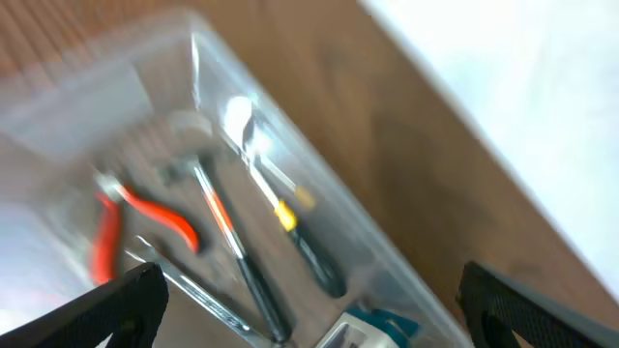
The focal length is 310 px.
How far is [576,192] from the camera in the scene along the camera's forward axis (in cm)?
36.1

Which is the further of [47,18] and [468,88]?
[468,88]

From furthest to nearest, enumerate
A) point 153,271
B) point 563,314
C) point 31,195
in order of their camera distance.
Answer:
point 31,195 > point 153,271 > point 563,314

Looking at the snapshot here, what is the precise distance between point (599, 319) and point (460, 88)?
1.132 ft

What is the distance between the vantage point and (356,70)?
0.379 m

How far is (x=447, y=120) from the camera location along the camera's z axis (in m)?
0.401

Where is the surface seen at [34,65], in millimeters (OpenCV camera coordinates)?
(-245, -97, 279)

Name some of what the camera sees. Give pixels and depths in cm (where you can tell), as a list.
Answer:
- box [372, 328]
- pliers [145, 209]: 27.7 cm
- container [209, 67]: 32.6 cm
- yellow-and-black screwdriver [294, 227]: 31.1 cm

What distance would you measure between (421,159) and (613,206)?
0.210m

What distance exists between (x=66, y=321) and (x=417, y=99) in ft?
1.320

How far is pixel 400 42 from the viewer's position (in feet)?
1.302

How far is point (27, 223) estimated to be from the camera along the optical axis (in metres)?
0.251

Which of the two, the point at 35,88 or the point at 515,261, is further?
the point at 515,261

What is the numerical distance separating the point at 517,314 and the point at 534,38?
1.052ft

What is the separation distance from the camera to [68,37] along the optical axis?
293 millimetres

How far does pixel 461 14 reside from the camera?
32.2cm

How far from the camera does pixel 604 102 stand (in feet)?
0.945

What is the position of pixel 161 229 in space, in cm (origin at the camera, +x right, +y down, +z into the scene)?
(-13.0, 5.1, 27.8)
